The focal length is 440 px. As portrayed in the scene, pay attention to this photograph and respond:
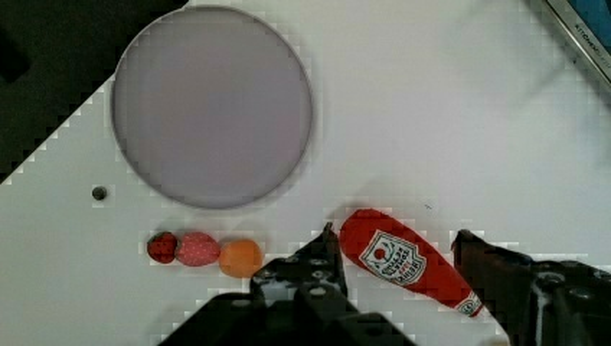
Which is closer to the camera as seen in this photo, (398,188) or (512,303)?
(512,303)

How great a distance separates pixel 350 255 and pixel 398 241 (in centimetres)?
6.2

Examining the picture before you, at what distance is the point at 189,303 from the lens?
0.564 metres

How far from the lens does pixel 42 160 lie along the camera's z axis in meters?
0.562

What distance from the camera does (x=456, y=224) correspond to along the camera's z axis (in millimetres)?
580

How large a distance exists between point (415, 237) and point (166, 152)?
0.325 metres

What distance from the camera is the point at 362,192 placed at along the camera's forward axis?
57.6 cm

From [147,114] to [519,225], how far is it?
0.489m

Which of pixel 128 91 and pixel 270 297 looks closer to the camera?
pixel 270 297

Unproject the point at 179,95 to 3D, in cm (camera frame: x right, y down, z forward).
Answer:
(-15.7, -8.6, 52.7)

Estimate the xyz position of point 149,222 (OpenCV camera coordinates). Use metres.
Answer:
(-0.207, 0.069, 0.566)

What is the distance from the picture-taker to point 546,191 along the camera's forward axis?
58.8 cm

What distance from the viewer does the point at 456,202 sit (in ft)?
1.897

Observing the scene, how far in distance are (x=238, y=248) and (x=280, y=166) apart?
4.57 inches

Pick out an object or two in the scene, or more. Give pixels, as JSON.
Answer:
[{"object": "oven", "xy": [584, 28]}]

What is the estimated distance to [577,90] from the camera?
59.5cm

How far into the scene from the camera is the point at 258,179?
0.552 metres

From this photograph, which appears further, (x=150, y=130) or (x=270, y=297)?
(x=150, y=130)
